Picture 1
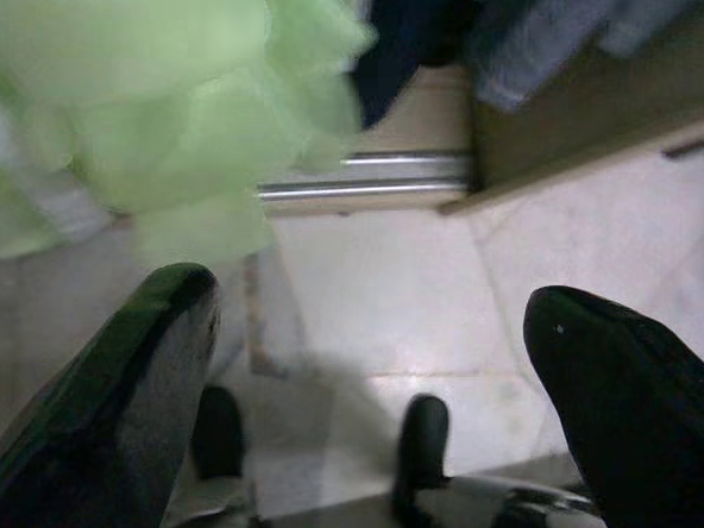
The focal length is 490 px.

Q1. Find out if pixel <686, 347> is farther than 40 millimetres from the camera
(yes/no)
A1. Yes

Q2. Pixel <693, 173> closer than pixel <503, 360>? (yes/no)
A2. No

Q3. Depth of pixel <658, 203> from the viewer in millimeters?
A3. That's 871 millimetres.

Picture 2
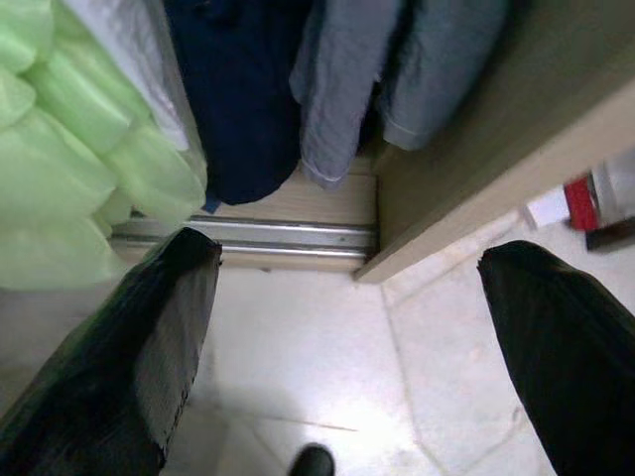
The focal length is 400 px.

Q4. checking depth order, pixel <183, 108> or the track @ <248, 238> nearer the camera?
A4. I'd say pixel <183, 108>.

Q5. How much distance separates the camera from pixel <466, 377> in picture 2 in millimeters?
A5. Maybe 697 millimetres.

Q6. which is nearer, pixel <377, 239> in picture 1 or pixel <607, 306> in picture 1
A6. Pixel <607, 306> in picture 1 is nearer.

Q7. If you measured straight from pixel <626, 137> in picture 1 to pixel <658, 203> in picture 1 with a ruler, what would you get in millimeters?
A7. Approximately 550 millimetres.

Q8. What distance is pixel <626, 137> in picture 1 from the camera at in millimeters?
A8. 418 millimetres or so.

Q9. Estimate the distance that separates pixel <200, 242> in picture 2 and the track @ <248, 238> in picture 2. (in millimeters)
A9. Best guess: 559 millimetres.

